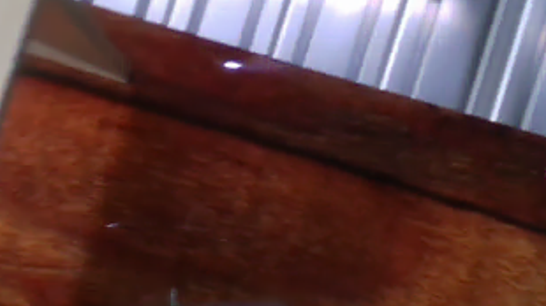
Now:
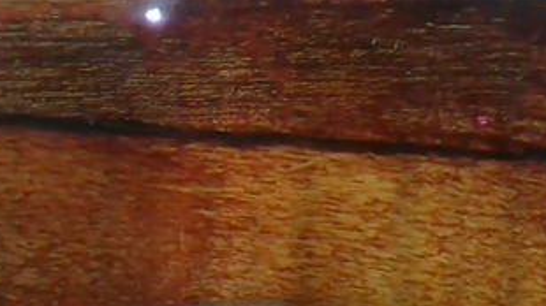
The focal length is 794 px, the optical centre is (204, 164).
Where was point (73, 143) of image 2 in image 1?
[358, 183]
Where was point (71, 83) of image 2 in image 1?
[365, 149]
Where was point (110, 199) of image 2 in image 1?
[372, 219]
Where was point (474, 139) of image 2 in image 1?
out of view
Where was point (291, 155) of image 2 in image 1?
[480, 220]
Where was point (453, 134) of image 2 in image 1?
out of view
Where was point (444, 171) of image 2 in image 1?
out of view
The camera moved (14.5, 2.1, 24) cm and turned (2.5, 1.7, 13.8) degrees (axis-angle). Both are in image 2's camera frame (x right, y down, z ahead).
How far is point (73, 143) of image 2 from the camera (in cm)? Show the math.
Match in image 1: (358, 183)
Lens distortion: small
Corrected for the turn = (358, 183) rotated by (-2.5, -1.7, -13.8) degrees = (338, 183)
Disparity in x = 338 − 73 = 265 px
Pixels from centre = 338 − 204 = 134 px
Depth = (focal length × move right − pixels from centre × move ahead) / disparity = (794 × 14.5 − 134 × 24) / 265 = (11513 − 3216) / 265 = 8297 / 265 = 31.3 cm
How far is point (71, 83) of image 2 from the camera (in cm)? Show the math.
Match in image 1: (365, 149)
Lens distortion: small
Corrected for the turn = (365, 149) rotated by (-2.5, -1.7, -13.8) degrees = (337, 148)
Disparity in x = 337 − 71 = 266 px
Pixels from centre = 337 − 204 = 133 px
Depth = (focal length × move right − pixels from centre × move ahead) / disparity = (794 × 14.5 − 133 × 24) / 266 = (11513 − 3192) / 266 = 8321 / 266 = 31.3 cm
